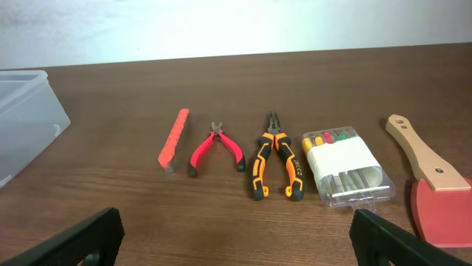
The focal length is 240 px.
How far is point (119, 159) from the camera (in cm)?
35.6
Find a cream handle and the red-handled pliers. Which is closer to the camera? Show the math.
Cream handle: pixel (433, 169), depth ~ 26.1 cm
Red-handled pliers: pixel (217, 133), depth ~ 36.1 cm
Compare the depths: 26.1 < 36.1
Closer: cream handle
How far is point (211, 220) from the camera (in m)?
0.263
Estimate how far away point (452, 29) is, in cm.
51.8
